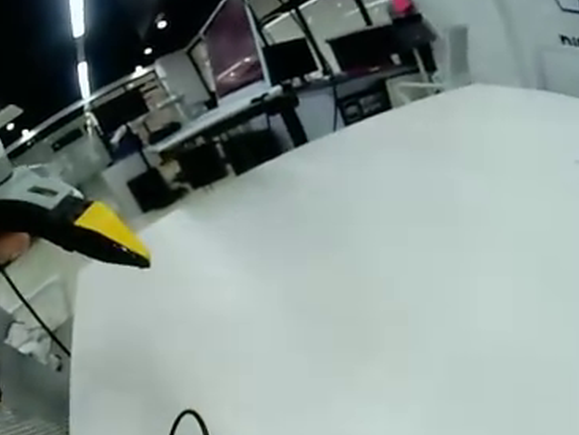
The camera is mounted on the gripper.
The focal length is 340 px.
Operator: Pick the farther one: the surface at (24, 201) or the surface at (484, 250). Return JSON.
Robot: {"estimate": "surface at (484, 250)"}
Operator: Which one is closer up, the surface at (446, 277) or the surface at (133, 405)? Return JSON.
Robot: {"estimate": "surface at (133, 405)"}
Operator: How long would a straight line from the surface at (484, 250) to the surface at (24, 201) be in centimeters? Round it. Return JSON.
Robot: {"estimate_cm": 30}
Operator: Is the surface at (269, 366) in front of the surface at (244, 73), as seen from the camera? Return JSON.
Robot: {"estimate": true}
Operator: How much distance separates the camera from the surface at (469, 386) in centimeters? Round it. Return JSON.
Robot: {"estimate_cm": 12}
